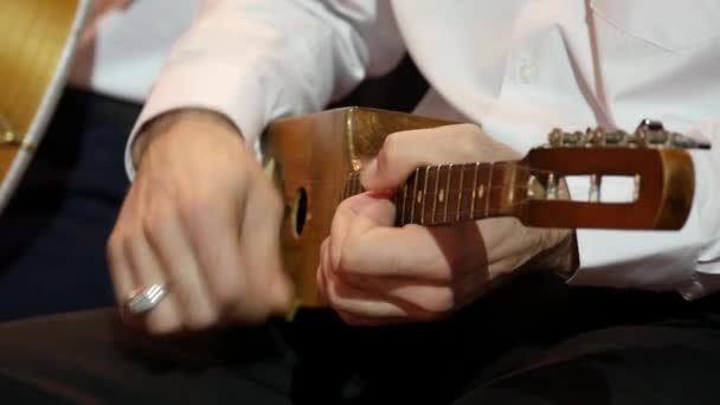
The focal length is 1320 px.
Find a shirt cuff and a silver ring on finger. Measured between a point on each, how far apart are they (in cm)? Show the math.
Shirt cuff: pixel (214, 97), depth ~ 88.0 cm
Silver ring on finger: pixel (146, 299), depth ~ 80.3 cm
Offset across the image ~ 13.3 cm
Depth offset = 88.0 - 80.3 = 7.7 cm
Distance = sqrt(offset across the image**2 + depth offset**2) = sqrt(13.3**2 + 7.7**2) = 15.4 cm
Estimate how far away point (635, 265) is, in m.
0.744
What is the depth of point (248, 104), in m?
0.893
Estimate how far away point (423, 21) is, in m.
0.864
